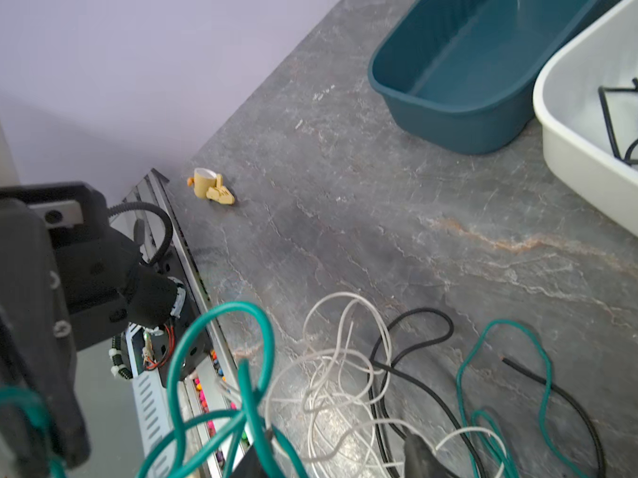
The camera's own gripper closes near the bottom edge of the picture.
Q: Which is more near to the fingers, the teal plastic tub seen at (x=456, y=65) or the white plastic tub seen at (x=625, y=48)?
A. the white plastic tub
B. the teal plastic tub
A: A
